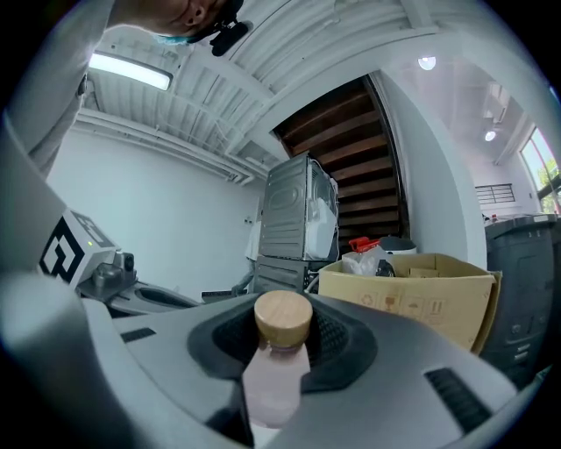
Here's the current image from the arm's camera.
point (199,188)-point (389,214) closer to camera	Point (389,214).
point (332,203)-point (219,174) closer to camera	Point (332,203).
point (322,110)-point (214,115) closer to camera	Point (322,110).
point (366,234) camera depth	2.06 m.
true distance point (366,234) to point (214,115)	3.01 m.
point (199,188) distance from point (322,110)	2.25 m.
